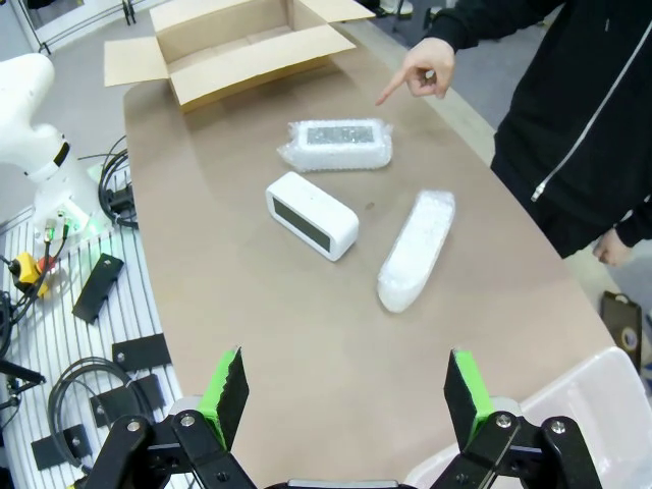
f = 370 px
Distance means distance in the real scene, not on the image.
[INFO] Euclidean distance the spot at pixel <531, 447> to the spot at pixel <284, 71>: 80.2 cm
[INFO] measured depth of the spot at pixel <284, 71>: 73.1 cm
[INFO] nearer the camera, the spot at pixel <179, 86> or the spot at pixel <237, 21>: the spot at pixel <179, 86>
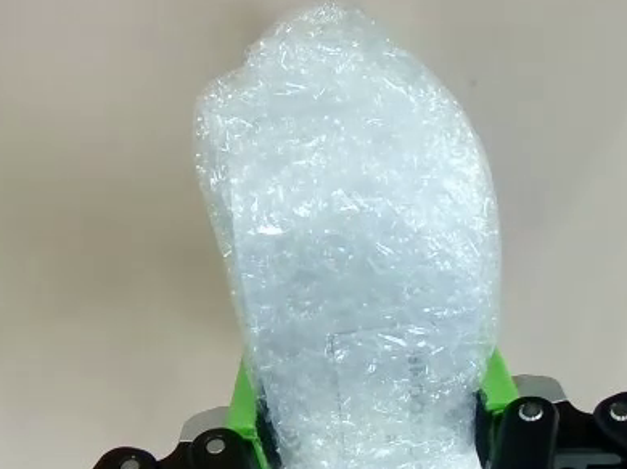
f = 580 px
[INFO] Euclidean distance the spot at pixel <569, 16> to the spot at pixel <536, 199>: 11.3 cm
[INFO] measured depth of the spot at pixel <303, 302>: 11.4 cm
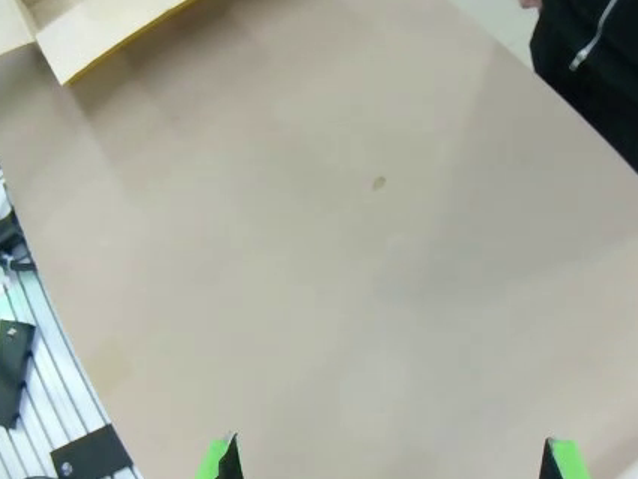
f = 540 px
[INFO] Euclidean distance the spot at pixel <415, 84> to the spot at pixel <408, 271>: 22.8 cm
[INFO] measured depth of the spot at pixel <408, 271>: 50.9 cm
